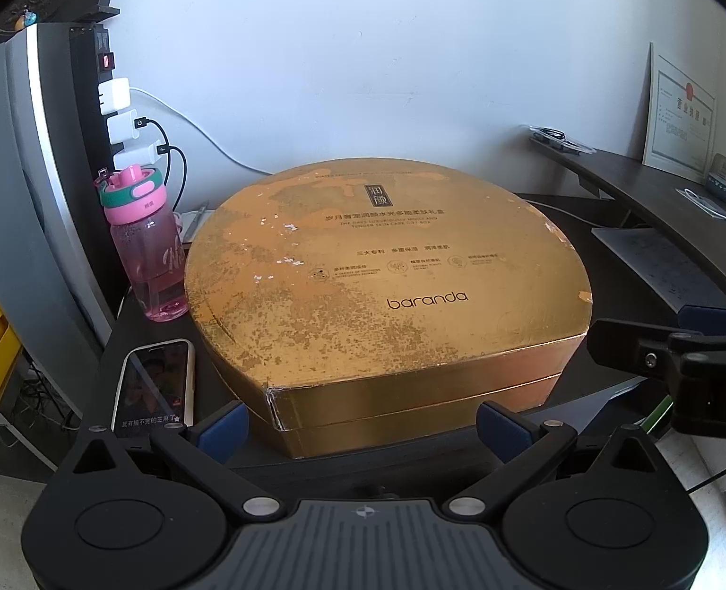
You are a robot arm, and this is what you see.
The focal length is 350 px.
**Question:** Looking at this photo, what's the depth of point [396, 288]?
**Answer:** The distance from the camera to point [396, 288] comes out to 10 inches.

**Question:** Which object has the greater depth, point [581, 347] or point [353, 404]?
**Answer:** Between point [581, 347] and point [353, 404], the object deeper in the scene is point [581, 347].

**Question:** Assess if point [219, 535] is at a larger distance from the camera than point [388, 477]. Return a boolean.
**Answer:** false

**Question:** How much extra distance from the camera does point [380, 50] have compared with point [232, 355]?
**Answer:** In this image, point [380, 50] is behind point [232, 355] by roughly 10 inches.

**Question:** Length of the straight line joining point [581, 347] and point [353, 404]?
**Answer:** distance from point [581, 347] to point [353, 404] is roughly 11 inches

**Question:** how far apart point [380, 50] and point [219, 535]
**Answer:** Going straight from point [380, 50] to point [219, 535] covers 24 inches.

**Question:** Between point [388, 477] and point [396, 288], what's the distance?
**Answer:** The vector from point [388, 477] to point [396, 288] has a length of 7 inches.

